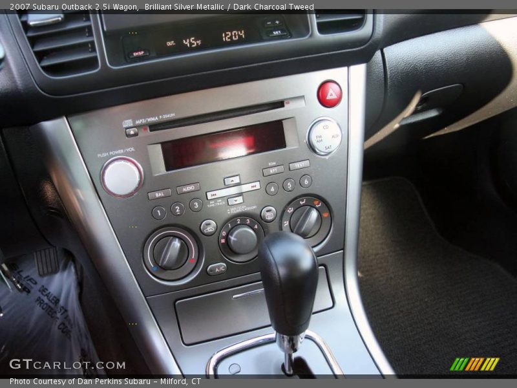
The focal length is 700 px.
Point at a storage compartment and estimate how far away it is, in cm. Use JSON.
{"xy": [234, 310], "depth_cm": 64.5}
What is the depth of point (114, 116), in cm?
58.6
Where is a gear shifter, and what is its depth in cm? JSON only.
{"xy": [288, 288], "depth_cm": 52.5}
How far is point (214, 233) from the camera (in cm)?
62.4
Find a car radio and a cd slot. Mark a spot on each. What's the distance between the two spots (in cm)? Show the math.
Car radio: pixel (220, 174), depth: about 61.2 cm
Cd slot: pixel (218, 116), depth: about 60.5 cm
Gap in the image plane: about 5.0 cm
Depth gap = 61.2 - 60.5 = 0.7 cm
Straight-line distance = sqrt(gap in the image plane^2 + depth gap^2) = sqrt(5.0^2 + 0.7^2) = 5.0 cm
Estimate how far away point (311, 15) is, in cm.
58.2
